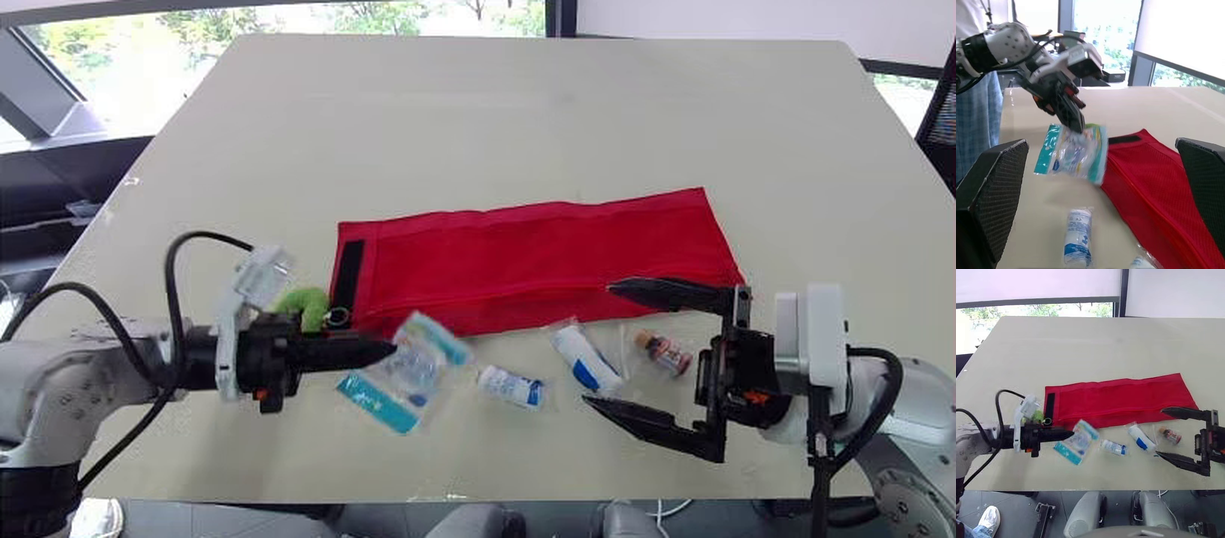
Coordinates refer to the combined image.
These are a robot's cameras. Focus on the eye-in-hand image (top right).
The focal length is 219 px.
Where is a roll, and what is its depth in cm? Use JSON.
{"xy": [1077, 238], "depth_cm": 22.8}
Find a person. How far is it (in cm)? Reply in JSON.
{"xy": [961, 129], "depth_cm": 75.6}
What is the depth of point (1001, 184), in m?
0.070
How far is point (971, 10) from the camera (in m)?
0.739
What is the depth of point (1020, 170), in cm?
9.1
